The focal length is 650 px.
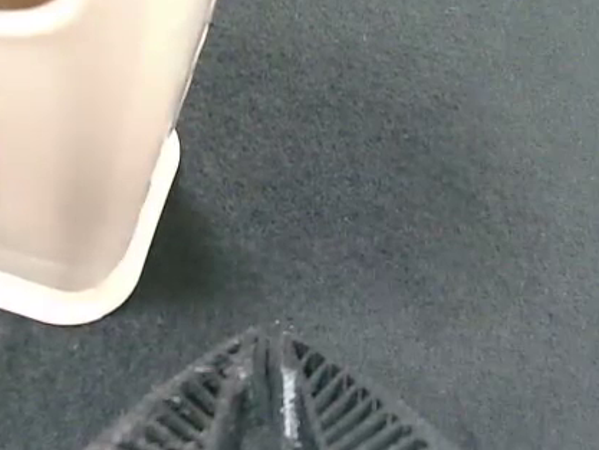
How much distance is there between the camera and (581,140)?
29.5cm

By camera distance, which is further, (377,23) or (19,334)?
(377,23)

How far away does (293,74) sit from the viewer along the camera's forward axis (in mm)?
264

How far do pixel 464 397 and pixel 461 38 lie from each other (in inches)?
6.56

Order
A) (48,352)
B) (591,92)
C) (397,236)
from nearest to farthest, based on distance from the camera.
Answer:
(48,352), (397,236), (591,92)

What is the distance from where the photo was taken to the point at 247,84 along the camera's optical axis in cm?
25.5

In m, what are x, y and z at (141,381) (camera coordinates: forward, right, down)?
(0.197, -0.047, 0.047)

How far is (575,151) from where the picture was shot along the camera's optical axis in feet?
0.956

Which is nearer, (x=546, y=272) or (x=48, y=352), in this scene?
(x=48, y=352)

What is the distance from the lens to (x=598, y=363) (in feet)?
0.807

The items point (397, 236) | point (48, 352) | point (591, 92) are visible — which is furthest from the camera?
point (591, 92)

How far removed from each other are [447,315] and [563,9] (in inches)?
7.49

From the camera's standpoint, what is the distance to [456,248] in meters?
0.250

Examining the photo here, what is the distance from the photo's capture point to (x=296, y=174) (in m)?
0.244

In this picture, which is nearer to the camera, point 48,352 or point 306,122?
point 48,352

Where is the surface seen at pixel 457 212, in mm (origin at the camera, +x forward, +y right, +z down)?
(258, 64, -5)

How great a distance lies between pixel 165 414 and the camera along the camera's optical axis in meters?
0.110

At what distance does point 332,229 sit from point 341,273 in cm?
1.8

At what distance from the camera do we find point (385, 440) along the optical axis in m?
0.101

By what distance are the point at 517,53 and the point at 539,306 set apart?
128mm

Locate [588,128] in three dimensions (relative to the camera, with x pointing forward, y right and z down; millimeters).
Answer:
(300, 136, -45)

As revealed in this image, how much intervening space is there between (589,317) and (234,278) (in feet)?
0.476
